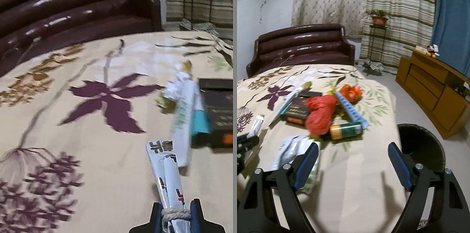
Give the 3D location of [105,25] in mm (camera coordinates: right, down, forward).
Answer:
(-140, -815, 1761)

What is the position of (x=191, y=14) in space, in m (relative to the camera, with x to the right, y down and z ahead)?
(0.697, -1.113, 1.922)

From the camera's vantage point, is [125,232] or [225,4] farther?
[225,4]

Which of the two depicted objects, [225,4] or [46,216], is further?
[225,4]

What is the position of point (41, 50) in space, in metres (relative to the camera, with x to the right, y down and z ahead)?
(-0.623, -0.541, 1.558)

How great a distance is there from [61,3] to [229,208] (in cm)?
224.5

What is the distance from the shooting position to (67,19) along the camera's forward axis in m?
1.855

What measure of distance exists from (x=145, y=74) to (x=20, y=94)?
213 mm

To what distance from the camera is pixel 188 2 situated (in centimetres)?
187.3

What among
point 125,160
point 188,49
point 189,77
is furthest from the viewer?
point 188,49

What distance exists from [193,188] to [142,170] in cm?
4.3

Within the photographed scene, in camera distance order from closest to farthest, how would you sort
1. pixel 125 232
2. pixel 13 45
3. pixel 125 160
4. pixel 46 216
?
pixel 125 232 < pixel 46 216 < pixel 125 160 < pixel 13 45

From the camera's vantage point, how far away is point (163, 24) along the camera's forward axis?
2305 millimetres

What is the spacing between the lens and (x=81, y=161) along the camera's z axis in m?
0.183

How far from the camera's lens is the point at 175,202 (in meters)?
0.104

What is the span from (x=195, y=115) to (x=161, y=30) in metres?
1.853

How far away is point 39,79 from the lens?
36.2 centimetres

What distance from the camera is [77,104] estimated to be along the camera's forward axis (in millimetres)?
259

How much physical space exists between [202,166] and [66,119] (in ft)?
0.511

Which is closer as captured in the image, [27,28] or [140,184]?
[140,184]

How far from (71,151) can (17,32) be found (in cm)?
205.2

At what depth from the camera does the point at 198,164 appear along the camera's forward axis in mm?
154

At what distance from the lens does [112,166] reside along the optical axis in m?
0.171
